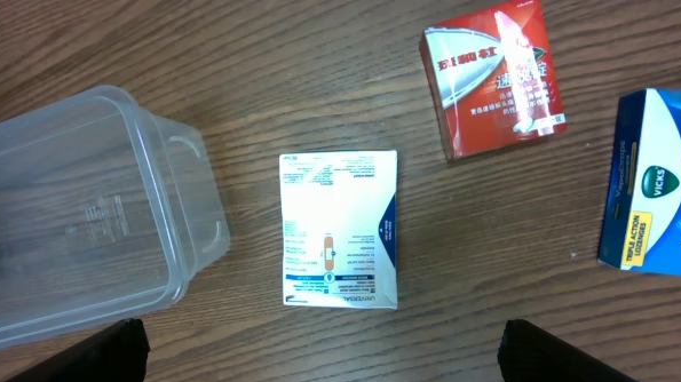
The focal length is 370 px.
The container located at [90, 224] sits 31.3cm from the gripper's fingertips.
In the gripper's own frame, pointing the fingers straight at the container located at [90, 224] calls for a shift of 20.6cm left and 8.3cm down.
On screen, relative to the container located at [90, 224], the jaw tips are lower.
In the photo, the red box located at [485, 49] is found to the right of the gripper.
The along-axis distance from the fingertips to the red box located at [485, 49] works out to 18.3cm.
